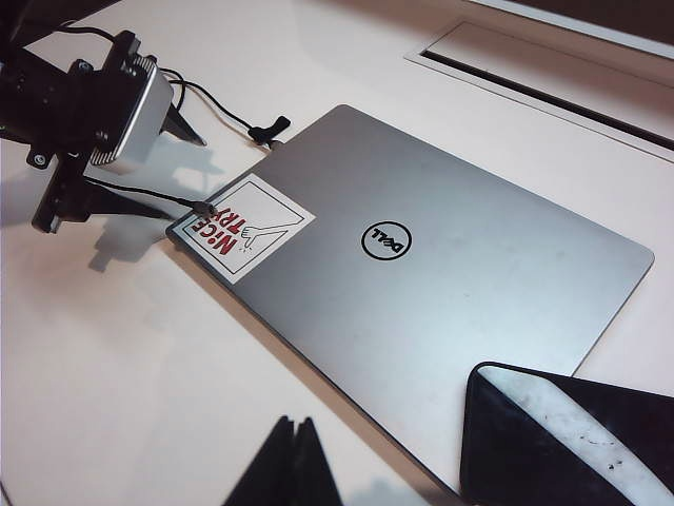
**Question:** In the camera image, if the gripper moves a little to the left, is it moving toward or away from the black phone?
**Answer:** Away from

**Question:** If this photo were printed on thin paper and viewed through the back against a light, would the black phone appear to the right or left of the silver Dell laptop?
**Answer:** Left

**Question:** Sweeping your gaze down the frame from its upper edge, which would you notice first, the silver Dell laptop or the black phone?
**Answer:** The silver Dell laptop

